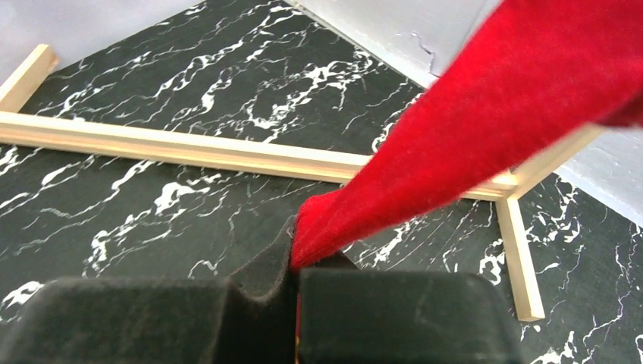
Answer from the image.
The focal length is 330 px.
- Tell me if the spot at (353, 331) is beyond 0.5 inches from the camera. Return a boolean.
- True
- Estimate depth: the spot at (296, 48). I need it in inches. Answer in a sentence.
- In camera coordinates, the spot at (296, 48) has a depth of 19.4 inches.
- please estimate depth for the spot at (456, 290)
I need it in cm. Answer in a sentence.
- Along the camera's viewing axis, the spot at (456, 290) is 3.2 centimeters out.
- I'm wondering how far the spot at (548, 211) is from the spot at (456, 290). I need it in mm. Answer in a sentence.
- A string stretched from the spot at (456, 290) to the spot at (548, 211) would measure 435 millimeters.
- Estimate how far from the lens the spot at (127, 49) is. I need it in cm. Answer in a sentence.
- Along the camera's viewing axis, the spot at (127, 49) is 46.1 centimeters out.
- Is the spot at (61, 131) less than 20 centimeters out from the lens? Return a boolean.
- False
